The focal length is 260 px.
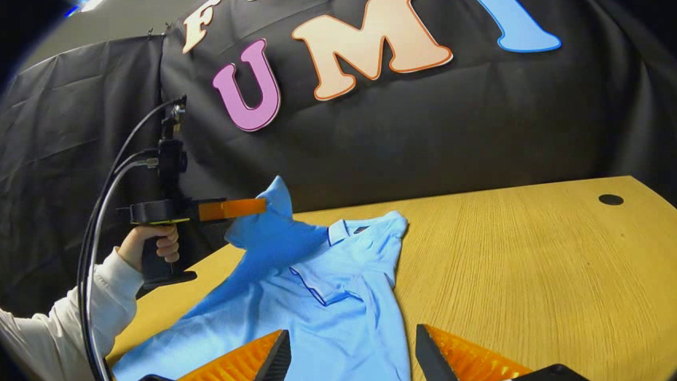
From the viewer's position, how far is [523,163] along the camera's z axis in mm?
462

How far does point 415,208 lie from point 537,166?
0.318 m

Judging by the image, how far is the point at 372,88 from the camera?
0.567m

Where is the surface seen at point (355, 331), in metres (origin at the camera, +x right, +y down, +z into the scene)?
(0.017, 0.170, 0.236)

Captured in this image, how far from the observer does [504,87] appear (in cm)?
42.6

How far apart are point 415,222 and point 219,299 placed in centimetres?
39.8

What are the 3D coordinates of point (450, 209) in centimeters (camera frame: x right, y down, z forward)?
(23.3, 4.0, 49.2)

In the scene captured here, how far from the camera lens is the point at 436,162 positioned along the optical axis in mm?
564

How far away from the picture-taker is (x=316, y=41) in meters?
0.582

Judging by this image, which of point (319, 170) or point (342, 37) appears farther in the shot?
point (319, 170)

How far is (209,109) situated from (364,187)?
65.4 cm

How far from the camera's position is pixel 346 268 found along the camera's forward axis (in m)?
0.376

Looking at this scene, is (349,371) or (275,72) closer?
(349,371)

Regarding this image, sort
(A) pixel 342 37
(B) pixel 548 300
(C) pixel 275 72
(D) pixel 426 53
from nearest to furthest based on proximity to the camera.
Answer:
(B) pixel 548 300
(D) pixel 426 53
(A) pixel 342 37
(C) pixel 275 72

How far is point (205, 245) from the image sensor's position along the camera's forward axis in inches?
38.18

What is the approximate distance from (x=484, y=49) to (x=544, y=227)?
0.442 metres

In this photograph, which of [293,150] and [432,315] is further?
[293,150]

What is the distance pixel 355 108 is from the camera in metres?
0.604

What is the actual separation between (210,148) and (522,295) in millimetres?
1011

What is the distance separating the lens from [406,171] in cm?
60.7

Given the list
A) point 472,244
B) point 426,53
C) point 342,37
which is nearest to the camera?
point 472,244

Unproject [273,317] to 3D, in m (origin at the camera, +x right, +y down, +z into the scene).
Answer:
(-0.093, 0.193, 0.301)

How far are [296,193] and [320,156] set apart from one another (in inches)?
6.49
